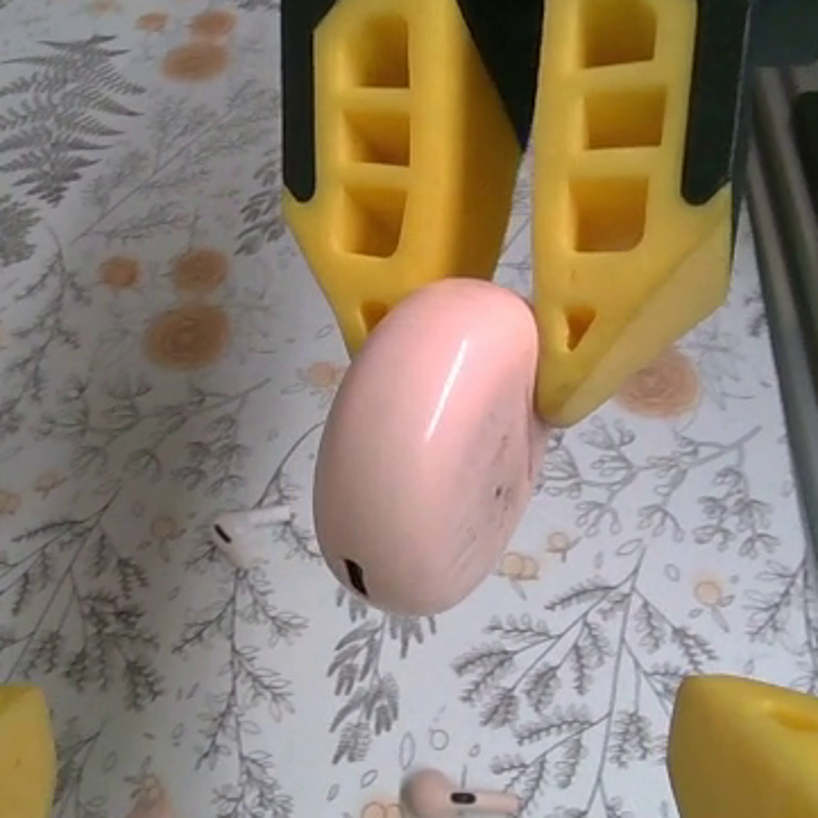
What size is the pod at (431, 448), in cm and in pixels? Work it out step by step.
Real span ≈ 4.6 cm
Opposite edges: (378, 608), (487, 281)
Apparent span = √((487 - 378)² + (608 - 281)²) = 345 px
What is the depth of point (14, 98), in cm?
51.4
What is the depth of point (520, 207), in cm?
43.9
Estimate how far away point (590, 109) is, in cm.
11.8
